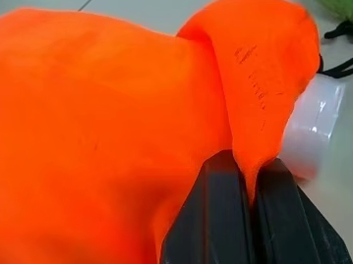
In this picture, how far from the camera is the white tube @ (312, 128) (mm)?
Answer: That's 103 millimeters.
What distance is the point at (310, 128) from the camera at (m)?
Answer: Estimated at 0.103 meters.
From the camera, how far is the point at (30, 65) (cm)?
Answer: 12.5 centimeters from the camera.
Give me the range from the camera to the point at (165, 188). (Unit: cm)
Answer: Roughly 9.9 centimeters from the viewpoint.
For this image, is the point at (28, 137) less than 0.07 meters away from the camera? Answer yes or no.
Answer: no
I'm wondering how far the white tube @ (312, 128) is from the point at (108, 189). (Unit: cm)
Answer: Somewhere around 5.7 centimeters.
